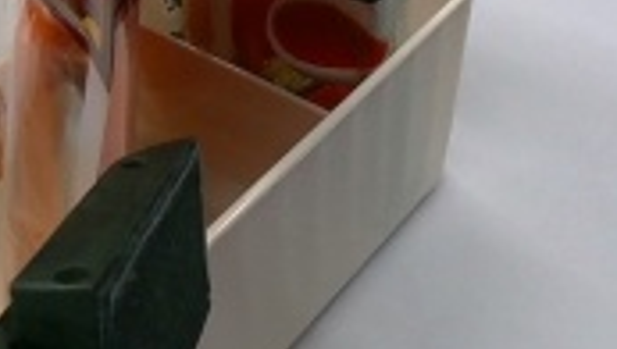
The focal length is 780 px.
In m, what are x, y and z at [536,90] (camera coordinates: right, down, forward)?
(0.098, -0.036, 0.326)

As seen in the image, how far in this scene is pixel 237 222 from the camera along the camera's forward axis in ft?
0.556

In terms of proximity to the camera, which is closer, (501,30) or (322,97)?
(322,97)

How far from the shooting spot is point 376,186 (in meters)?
0.232

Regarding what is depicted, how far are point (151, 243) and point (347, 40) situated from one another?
141mm

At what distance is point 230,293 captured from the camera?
18.5 centimetres

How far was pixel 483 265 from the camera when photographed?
0.869ft

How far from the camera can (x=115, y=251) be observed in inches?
2.97

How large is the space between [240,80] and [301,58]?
0.027 meters

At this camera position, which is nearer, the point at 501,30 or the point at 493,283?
the point at 493,283

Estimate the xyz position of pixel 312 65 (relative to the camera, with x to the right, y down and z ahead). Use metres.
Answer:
(0.001, -0.032, 0.227)

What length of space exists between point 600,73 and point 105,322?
0.305 m

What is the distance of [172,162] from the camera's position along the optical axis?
9.7cm

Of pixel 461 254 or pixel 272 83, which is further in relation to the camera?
pixel 461 254

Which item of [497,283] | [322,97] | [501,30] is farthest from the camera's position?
[501,30]

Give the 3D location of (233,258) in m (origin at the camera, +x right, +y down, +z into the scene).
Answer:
(-0.016, 0.019, 0.177)

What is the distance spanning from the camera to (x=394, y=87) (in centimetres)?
20.6

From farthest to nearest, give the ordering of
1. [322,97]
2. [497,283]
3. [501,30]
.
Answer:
[501,30] > [497,283] > [322,97]

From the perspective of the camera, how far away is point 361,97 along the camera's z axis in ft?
0.630

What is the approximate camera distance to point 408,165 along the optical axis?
0.246 m

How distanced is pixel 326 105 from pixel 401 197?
47 millimetres

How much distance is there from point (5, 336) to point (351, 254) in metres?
0.175

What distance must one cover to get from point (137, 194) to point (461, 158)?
0.227 m
